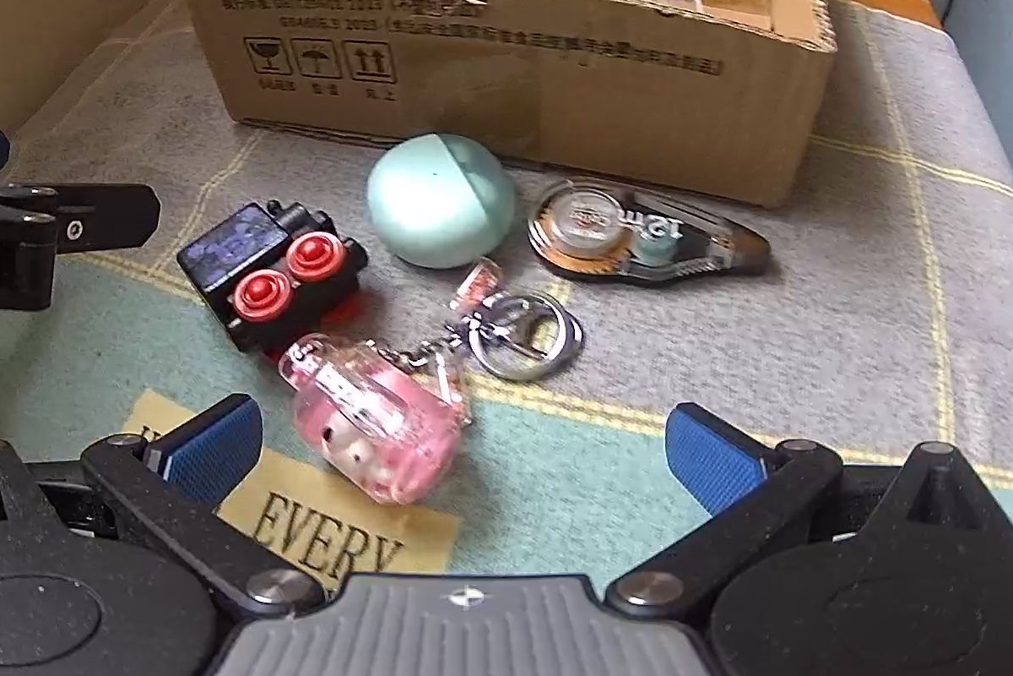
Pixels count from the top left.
Question: Which one's nearer, the cardboard box or the pink keychain?
Answer: The pink keychain

Question: Quick one: depth of the mint-green case?
Answer: 207 mm

Question: the mint-green case broader than 23 mm
Answer: Yes

Question: Depth reading at the correction-tape dispenser?
Answer: 207 mm

